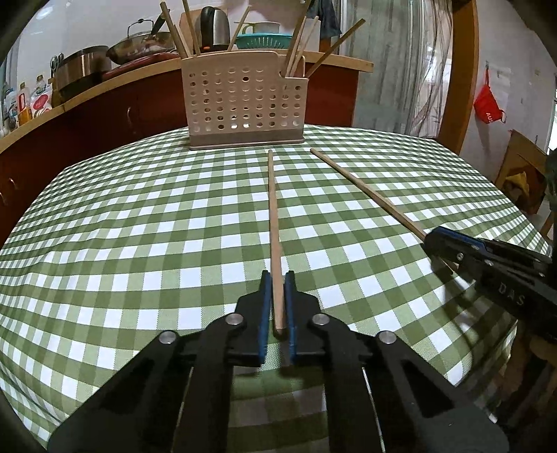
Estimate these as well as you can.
<question>The surface at <220, 206> — depth? In mm, please. A rough figure will do.</question>
<answer>191 millimeters</answer>
<question>Can you tell how far the surface at <234, 266> is from the camera? In mm, please. A rough figure will do.</question>
<answer>139 millimeters</answer>
<question>Which has more distance from the camera: the beige perforated utensil holder at <239, 104> or the surface at <319, 374>?</question>
<answer>the beige perforated utensil holder at <239, 104></answer>
<question>Which is the more faraway one, the surface at <106, 298> or the surface at <384, 66>?</question>
<answer>the surface at <384, 66></answer>
<question>Which is nearer to us in this shot, the surface at <432, 171> or the surface at <122, 105>?</question>
<answer>the surface at <432, 171></answer>
<question>What is the direct line distance between the surface at <234, 266> and the beige perforated utensil holder at <239, 104>? In mm, please. A rough figure will do.</question>
<answer>235 millimeters</answer>
